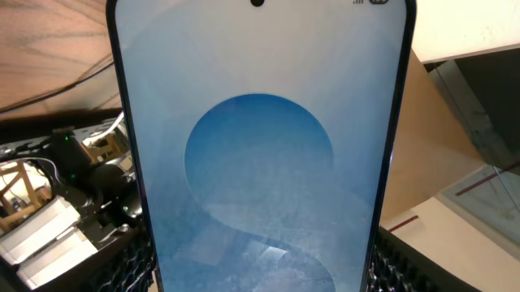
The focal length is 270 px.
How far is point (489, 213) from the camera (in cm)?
227.9
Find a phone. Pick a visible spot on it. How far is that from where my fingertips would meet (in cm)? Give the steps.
Where the fingertips would meet: pixel (259, 239), depth ≈ 9.5 cm
Phone: pixel (262, 80), depth ≈ 7.1 cm
Forward = object depth − fingertip depth = 7.1 − 9.5 = -2.4 cm
Right of the fingertips ≈ 0.1 cm
Down from the fingertips ≈ -5.1 cm
Straight-line distance = √(forward² + right² + down²) = √((-2.4)² + 0.1² + (-5.1)²) = 5.6 cm
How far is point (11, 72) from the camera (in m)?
0.27
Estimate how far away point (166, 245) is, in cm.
8.9
